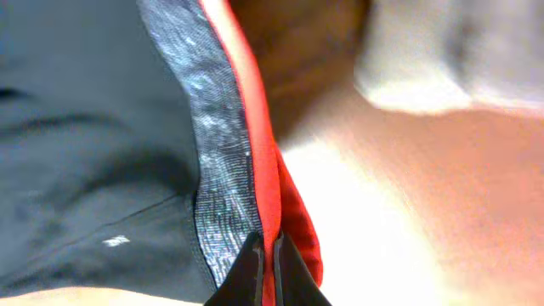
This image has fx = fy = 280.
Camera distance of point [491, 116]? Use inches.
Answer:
About 5.9 inches
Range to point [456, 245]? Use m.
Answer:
About 0.182 metres
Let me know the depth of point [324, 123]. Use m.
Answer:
About 0.172 metres
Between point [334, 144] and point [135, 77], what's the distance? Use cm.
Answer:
About 12.9 centimetres
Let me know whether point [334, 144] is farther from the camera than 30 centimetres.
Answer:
No
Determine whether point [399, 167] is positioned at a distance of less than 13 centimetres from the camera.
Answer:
No
